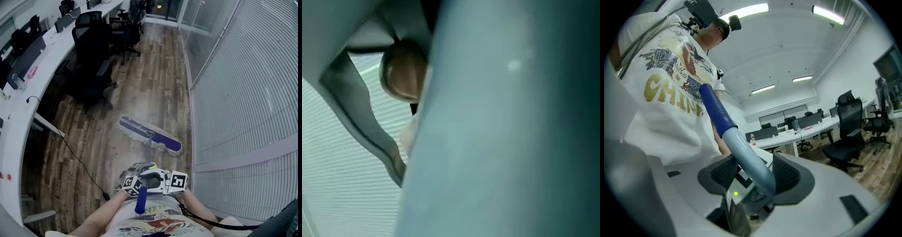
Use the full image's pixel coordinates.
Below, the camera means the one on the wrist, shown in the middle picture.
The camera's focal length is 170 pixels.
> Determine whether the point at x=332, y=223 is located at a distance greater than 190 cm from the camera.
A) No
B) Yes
A
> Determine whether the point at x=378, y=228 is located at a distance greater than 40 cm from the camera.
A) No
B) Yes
B
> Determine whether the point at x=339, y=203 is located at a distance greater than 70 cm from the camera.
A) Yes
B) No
A
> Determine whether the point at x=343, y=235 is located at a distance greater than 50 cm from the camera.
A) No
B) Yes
B
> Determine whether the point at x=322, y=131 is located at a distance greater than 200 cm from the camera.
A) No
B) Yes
A
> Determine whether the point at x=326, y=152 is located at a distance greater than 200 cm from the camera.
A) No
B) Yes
A
